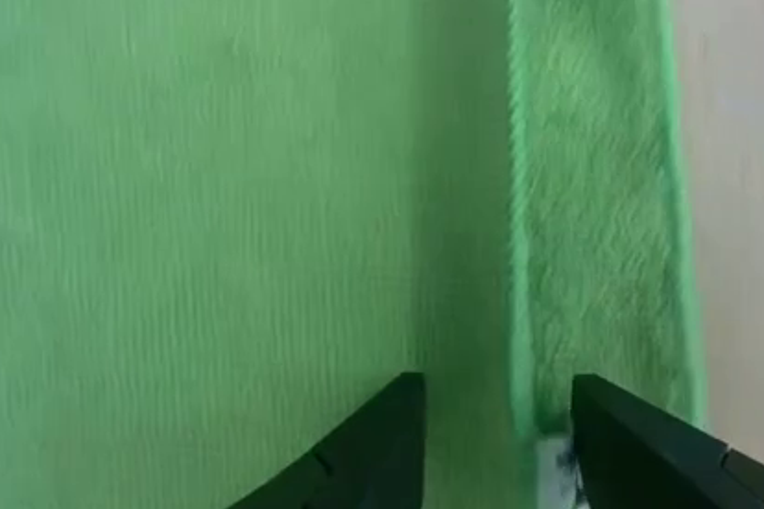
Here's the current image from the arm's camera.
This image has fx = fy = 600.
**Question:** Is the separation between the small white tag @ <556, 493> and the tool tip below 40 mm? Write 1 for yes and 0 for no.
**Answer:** 1

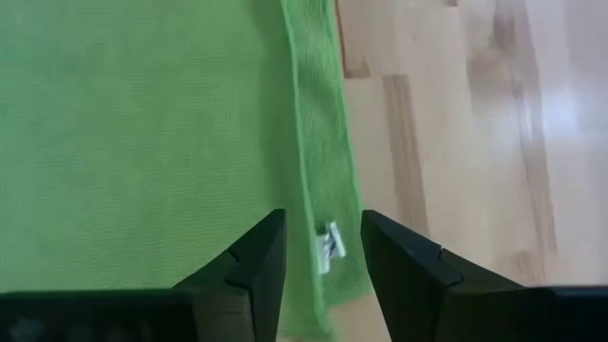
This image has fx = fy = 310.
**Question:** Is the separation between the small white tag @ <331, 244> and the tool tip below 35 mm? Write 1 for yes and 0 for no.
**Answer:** 0

